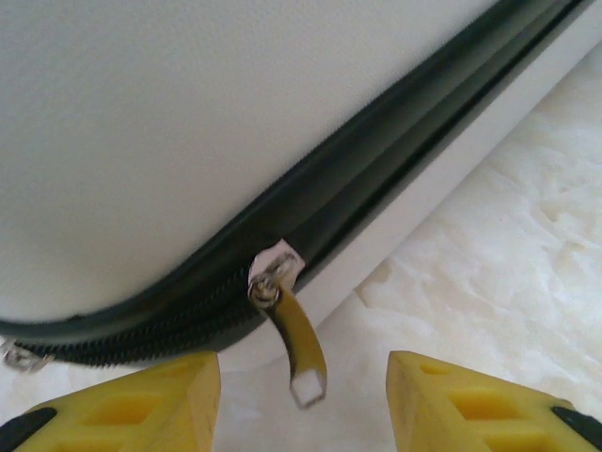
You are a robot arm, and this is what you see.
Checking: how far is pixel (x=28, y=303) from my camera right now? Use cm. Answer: ~7.5 centimetres.
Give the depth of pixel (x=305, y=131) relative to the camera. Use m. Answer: ~0.084 metres.
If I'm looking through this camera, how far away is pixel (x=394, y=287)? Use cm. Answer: ~19.1 centimetres.
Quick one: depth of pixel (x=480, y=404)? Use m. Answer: ~0.072 metres.
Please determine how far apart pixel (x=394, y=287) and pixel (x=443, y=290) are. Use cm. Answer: ~2.4 centimetres.
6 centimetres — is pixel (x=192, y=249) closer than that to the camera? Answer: Nope.
